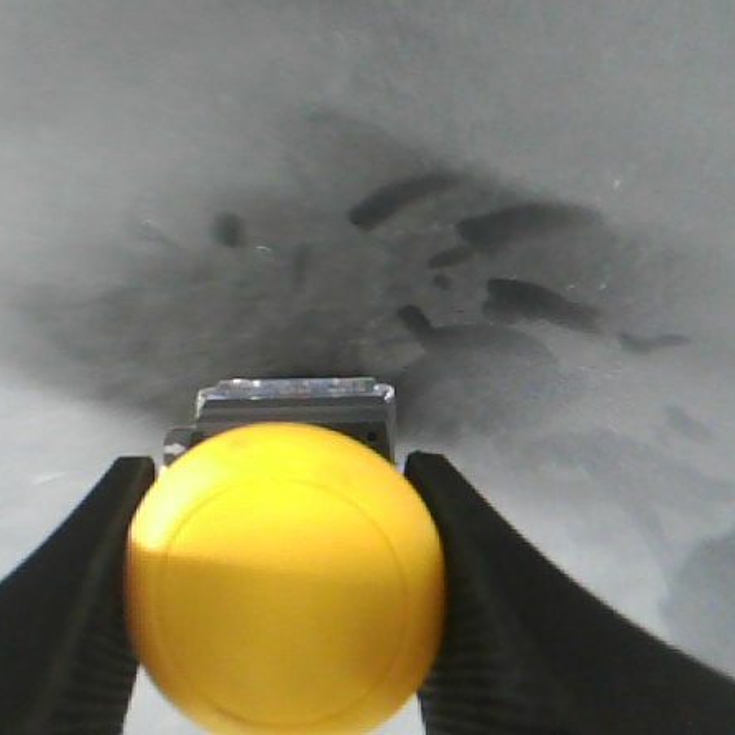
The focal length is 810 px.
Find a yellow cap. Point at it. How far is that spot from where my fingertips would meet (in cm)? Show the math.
Where the fingertips would meet: pixel (279, 517), depth ≈ 12.0 cm
Yellow cap: pixel (283, 577), depth ≈ 9.4 cm
Ahead = object depth − fingertip depth = 9.4 − 12.0 = -2.6 cm
Right of the fingertips ≈ 0.0 cm
Down from the fingertips ≈ 0.0 cm
Straight-line distance = √(ahead² + right² + down²) = √((-2.6)² + 0.0² + 0.0²) = 2.6 cm
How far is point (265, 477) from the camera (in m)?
0.097
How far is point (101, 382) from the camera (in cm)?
18.0
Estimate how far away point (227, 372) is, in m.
0.179
